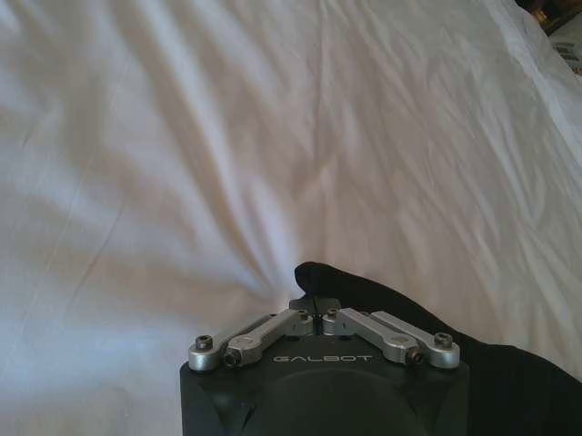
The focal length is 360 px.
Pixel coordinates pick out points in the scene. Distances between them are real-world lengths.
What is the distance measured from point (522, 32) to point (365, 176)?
1307 millimetres

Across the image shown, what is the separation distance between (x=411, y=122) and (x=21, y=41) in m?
0.394

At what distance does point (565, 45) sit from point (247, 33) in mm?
2252

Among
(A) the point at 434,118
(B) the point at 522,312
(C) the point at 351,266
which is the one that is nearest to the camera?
(C) the point at 351,266

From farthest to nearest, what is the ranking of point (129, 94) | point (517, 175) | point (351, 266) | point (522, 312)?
point (517, 175) → point (522, 312) → point (351, 266) → point (129, 94)

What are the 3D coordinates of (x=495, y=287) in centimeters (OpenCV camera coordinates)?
(22.3, 7.1, 39.1)

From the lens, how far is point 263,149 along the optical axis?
268mm

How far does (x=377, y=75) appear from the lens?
449mm

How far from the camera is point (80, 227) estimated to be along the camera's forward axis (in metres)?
0.172

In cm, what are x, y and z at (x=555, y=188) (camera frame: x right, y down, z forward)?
(51.7, -6.8, 69.9)

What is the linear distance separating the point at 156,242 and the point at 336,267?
119mm

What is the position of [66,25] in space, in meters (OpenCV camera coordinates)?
(-0.141, -0.123, 0.222)

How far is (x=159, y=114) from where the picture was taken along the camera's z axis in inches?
9.07

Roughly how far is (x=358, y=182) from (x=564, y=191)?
2.118ft

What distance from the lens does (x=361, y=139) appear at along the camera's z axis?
13.88 inches

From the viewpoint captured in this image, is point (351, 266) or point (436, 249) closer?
point (351, 266)

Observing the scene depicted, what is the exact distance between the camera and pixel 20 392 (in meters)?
0.135

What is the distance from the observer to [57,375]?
14.3 centimetres

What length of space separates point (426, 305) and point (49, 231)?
26.9cm

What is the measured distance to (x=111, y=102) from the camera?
214 millimetres

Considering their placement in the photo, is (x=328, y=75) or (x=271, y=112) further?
(x=328, y=75)

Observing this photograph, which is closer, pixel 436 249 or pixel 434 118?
pixel 436 249

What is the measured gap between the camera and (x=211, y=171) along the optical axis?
0.759 ft
